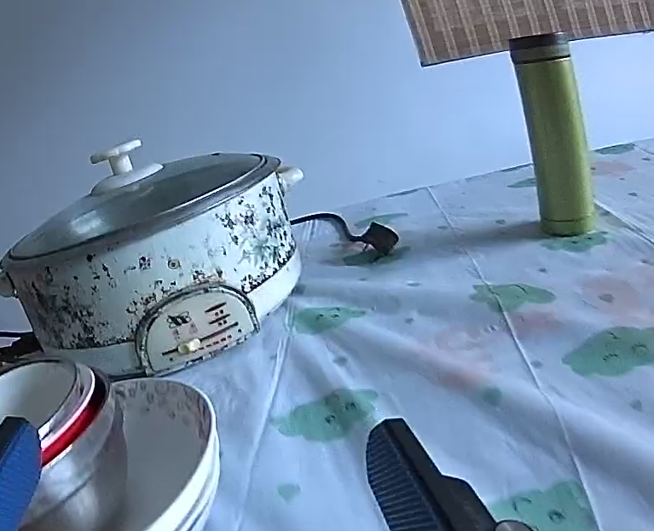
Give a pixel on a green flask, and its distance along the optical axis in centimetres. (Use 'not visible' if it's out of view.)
column 558, row 149, 45.1 cm
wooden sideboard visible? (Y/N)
N
